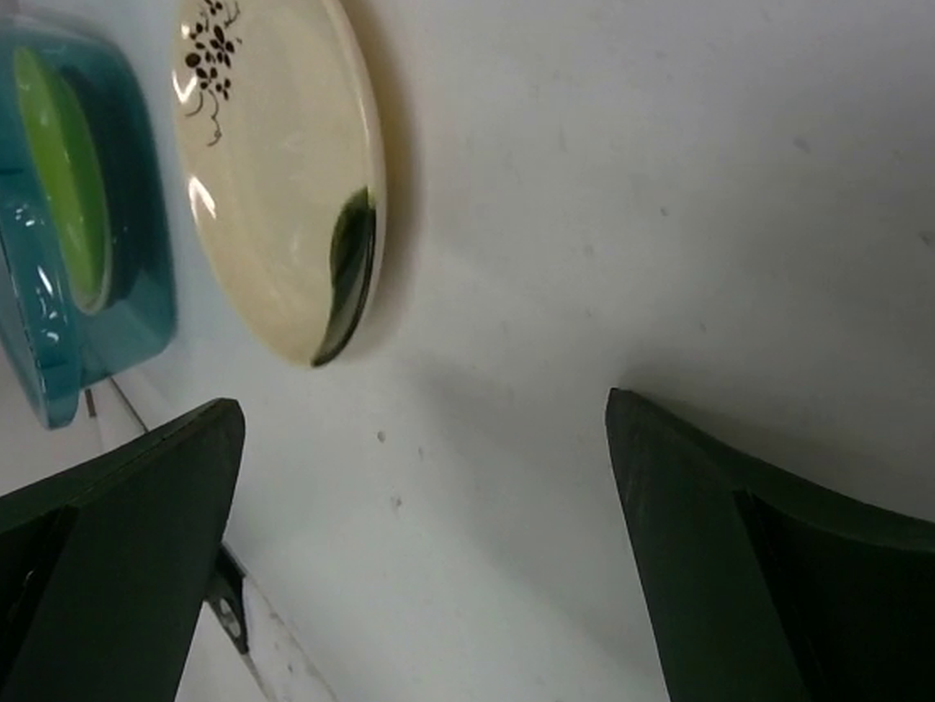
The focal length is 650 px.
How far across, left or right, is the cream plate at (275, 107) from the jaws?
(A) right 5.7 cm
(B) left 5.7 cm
(B)
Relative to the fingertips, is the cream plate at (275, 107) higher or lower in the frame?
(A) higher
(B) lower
(A)
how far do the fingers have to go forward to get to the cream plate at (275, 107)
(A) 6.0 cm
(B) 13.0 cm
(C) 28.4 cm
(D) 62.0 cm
(B)
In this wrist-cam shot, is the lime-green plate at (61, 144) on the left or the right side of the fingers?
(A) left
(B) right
(A)
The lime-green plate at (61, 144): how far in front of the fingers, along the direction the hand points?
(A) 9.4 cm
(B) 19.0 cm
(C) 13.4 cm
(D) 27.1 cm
(B)
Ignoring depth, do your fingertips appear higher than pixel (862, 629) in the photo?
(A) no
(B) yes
(B)
